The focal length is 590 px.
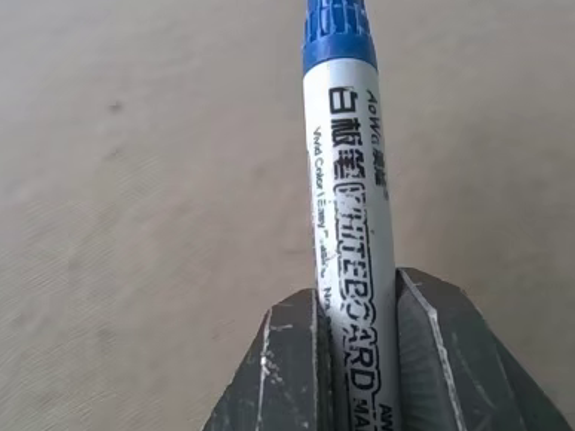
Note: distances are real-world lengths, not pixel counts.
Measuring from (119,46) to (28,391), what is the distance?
0.08 metres

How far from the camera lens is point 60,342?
0.349 feet

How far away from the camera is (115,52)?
141mm

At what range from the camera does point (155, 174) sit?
0.12 metres

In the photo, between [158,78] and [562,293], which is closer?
[562,293]

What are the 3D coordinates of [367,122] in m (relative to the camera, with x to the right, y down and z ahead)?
(0.013, -0.015, 0.098)

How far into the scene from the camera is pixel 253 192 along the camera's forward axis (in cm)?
12.1

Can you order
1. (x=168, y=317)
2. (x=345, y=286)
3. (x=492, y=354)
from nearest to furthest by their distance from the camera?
1. (x=492, y=354)
2. (x=345, y=286)
3. (x=168, y=317)

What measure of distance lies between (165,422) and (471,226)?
68mm

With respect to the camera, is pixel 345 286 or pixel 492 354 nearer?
pixel 492 354

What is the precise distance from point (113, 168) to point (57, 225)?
0.054 feet

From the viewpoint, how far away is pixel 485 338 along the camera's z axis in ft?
0.23

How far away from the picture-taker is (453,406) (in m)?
0.06

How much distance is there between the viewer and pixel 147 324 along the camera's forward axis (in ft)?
0.35

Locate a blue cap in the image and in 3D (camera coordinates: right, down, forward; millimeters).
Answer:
(338, 2), at (9, -37, 106)

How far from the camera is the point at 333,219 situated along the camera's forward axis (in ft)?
0.30

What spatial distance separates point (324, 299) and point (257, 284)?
0.02 m

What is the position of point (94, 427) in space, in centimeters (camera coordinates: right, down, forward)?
(-3.3, 3.7, 9.8)
